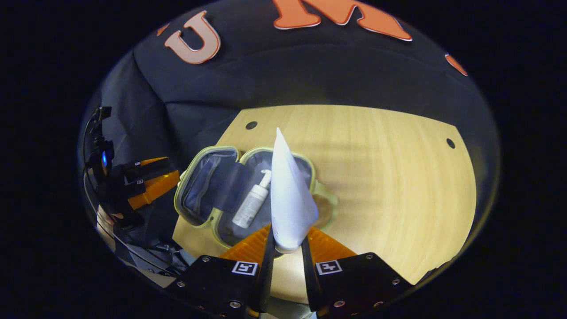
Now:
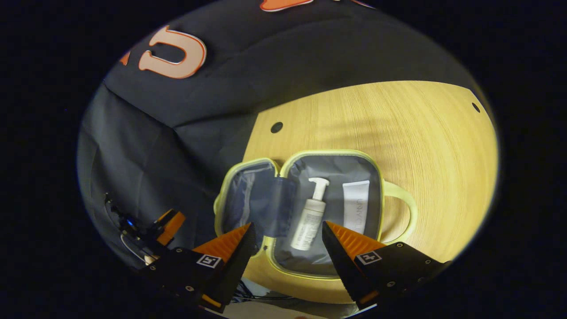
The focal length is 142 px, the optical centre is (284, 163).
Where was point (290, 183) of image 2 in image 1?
[246, 170]
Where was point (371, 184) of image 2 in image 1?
[305, 182]
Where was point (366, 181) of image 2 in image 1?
[302, 179]
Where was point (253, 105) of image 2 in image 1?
[238, 101]
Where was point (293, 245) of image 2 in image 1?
[234, 220]
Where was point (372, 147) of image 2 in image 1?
[319, 156]
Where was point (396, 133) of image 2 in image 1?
[345, 149]
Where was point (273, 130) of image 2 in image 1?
[247, 127]
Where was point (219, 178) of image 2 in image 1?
[190, 155]
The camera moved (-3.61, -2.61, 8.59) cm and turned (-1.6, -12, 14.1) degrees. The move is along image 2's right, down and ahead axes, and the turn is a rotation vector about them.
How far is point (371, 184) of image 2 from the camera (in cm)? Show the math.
In image 1: (305, 182)
Lens distortion: too large to triangulate
Estimated depth ≈ 22.7 cm
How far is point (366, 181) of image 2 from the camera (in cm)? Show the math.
In image 1: (302, 179)
Lens distortion: too large to triangulate
Estimated depth ≈ 24.1 cm
